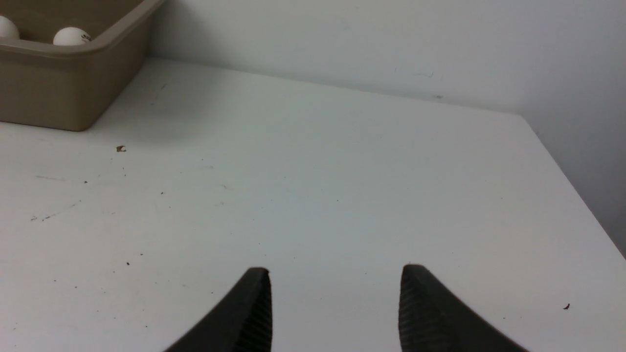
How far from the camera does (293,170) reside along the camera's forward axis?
416 millimetres

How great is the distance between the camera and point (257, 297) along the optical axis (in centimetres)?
9.7

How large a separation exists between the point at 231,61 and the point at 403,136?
0.787 feet

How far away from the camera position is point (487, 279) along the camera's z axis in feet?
1.136

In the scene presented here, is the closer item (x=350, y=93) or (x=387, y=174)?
(x=387, y=174)

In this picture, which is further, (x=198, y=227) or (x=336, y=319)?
(x=198, y=227)

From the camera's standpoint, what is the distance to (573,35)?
54.1cm

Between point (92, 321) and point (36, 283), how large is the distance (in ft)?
0.157

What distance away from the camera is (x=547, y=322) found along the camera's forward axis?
1.057 ft

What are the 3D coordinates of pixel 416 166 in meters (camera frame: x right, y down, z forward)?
(0.098, -0.017, 0.459)

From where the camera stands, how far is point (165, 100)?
479 mm

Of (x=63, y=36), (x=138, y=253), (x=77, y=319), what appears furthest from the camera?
(x=63, y=36)

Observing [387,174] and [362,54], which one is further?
[362,54]

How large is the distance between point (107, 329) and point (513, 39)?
1.734 ft

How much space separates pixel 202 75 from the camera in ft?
1.780

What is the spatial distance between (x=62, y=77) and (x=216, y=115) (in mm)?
151

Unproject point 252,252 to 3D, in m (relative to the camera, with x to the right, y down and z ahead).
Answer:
(-0.052, 0.050, 0.326)

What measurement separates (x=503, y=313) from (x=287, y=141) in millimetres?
253

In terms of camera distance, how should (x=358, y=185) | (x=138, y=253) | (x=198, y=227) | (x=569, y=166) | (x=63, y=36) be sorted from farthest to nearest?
(x=569, y=166)
(x=63, y=36)
(x=358, y=185)
(x=198, y=227)
(x=138, y=253)

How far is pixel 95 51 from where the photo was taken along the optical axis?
343mm

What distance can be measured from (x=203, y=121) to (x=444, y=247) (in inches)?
10.58

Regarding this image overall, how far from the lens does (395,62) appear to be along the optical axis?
566 mm

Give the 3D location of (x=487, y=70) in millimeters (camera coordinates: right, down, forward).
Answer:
(211, -145, 570)
